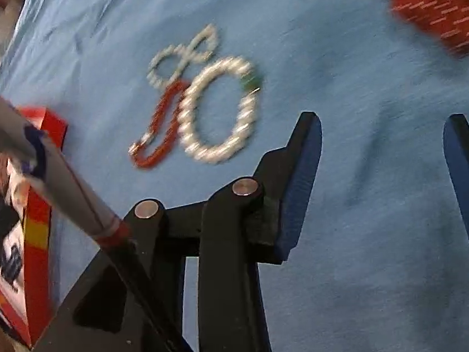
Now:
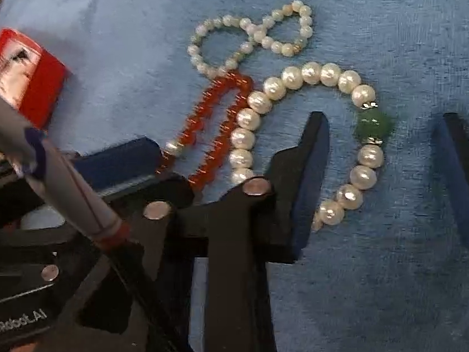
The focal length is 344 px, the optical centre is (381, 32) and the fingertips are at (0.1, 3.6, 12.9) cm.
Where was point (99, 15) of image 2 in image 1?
[82, 78]
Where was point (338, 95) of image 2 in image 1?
[234, 74]
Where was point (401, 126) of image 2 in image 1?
[267, 79]
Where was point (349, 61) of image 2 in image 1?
[238, 51]
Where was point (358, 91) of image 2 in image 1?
[242, 66]
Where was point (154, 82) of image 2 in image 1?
[130, 105]
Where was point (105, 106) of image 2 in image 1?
[97, 136]
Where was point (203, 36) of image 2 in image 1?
[157, 64]
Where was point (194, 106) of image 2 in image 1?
[156, 108]
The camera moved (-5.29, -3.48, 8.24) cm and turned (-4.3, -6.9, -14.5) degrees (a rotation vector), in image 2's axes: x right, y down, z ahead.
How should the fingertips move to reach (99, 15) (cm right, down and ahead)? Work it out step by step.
Match in image 1: (82, 78)
Lens distortion: too large to triangulate
Depth by eye ≈ 19.9 cm
Right of the camera ≈ -21.8 cm
Down from the camera ≈ -1.3 cm
Offset = (right, down, depth) − fingertips = (-21.8, -1.3, 19.9) − (0.1, 3.6, 12.9) = (-21.9, -4.9, 7.0) cm
Between the fingers? no
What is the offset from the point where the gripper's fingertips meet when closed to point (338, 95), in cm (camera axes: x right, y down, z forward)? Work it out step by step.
Match in image 1: (234, 74)
Lens distortion: large, but it mostly cancels out here
Without the rotation = (234, 74) rotated by (4.3, 6.9, 14.5) degrees = (278, 16)
Shift in y = 16 − 95 = -79 px
Pixels from centre = 16 − 32 = -16 px
Depth = (focal length × move down − pixels from centre × move ahead) / shift = (344 × (-3.48) − (-16) × 8.24) / (-79) = (-1197.12 − (-131.84)) / (-79) = -1065.28 / (-79) = 13.5 cm
Right of the camera = (x − centre x) × depth / focal length = (338 − 381) × 13.5 / 344 = -1.7 cm
Down from the camera = (y − centre y) × depth / focal length = (95 − 32) × 13.5 / 344 = 2.5 cm
Offset = (right, down, depth) − fingertips = (-1.7, 2.5, 13.5) − (0.1, 3.6, 12.9) = (-1.8, -1.1, 0.6) cm
Between the fingers? maybe
